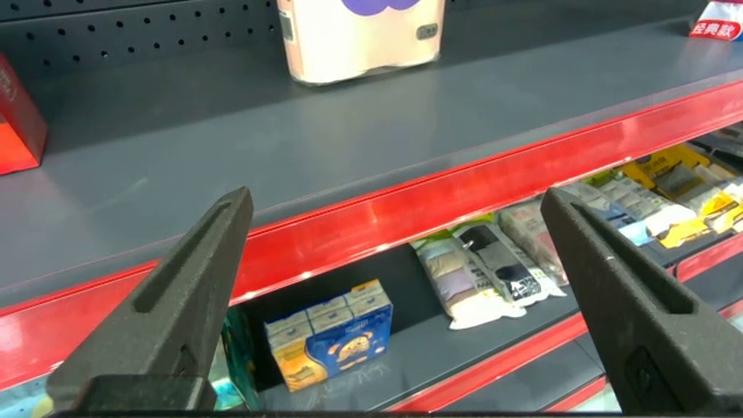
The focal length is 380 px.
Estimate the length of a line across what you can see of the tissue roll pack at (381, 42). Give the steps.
Physical size ≈ 15.0 cm
Opposite edges: (285, 42), (439, 42)
Size in the image = 439 − 285 = 154 px
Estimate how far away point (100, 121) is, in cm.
31.7
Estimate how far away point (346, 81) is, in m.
0.36
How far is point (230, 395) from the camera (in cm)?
41.2
